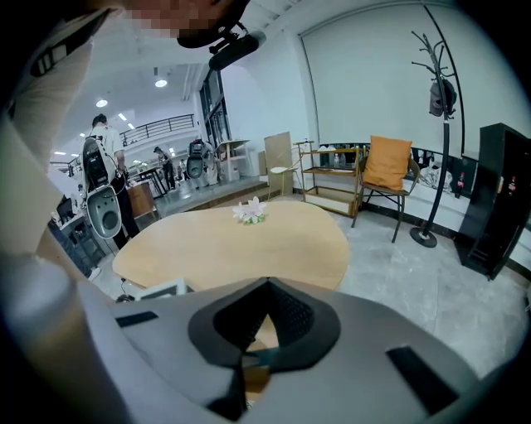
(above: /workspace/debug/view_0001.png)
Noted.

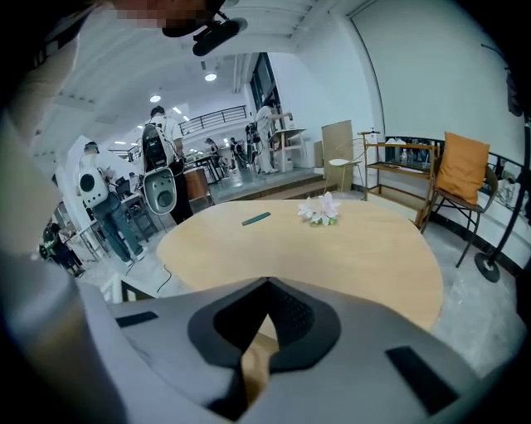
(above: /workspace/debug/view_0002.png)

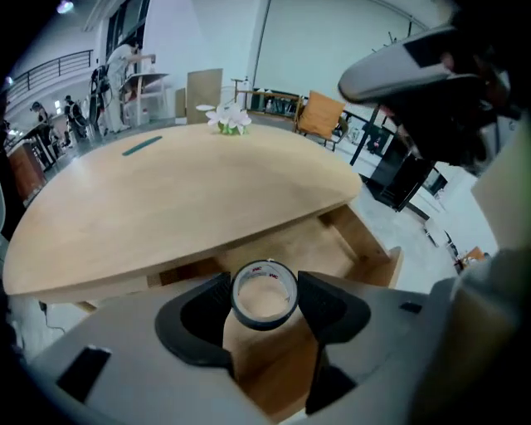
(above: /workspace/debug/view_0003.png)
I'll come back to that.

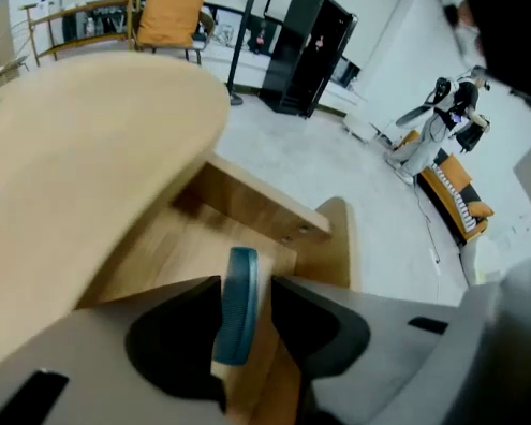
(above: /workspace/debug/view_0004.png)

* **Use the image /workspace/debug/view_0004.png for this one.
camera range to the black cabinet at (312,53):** 102 centimetres
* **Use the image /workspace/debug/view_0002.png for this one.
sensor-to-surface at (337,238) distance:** 29 centimetres
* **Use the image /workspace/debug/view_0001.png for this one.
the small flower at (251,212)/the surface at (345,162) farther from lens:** the surface at (345,162)
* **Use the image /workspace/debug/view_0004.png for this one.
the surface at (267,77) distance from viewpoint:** 125 centimetres
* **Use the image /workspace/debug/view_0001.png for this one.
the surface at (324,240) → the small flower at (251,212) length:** 26 centimetres
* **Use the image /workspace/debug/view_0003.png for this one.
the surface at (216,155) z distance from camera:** 19 centimetres
